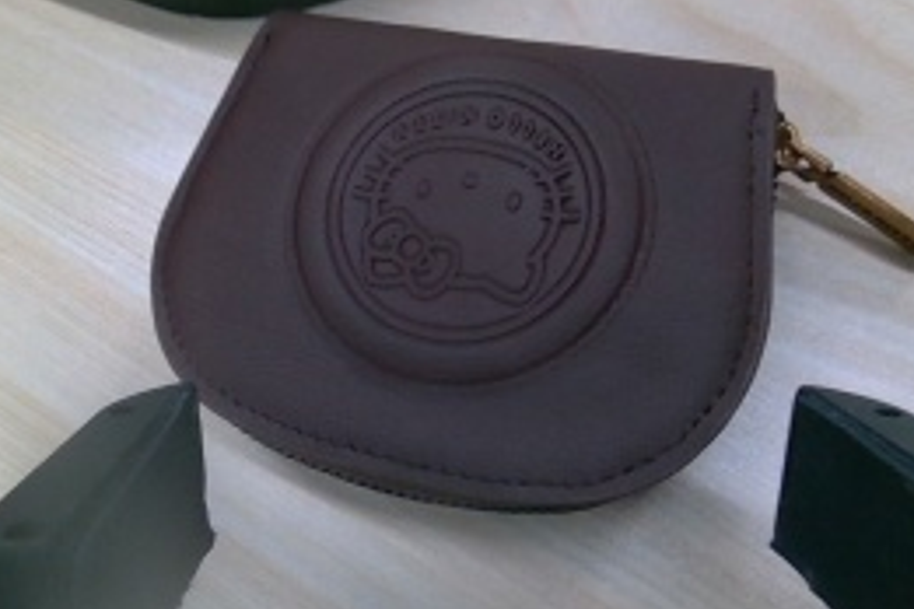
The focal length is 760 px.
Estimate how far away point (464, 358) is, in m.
0.13
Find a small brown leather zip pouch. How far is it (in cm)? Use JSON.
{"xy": [464, 271], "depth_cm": 13.0}
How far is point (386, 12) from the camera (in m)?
0.18
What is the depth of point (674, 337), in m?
0.12
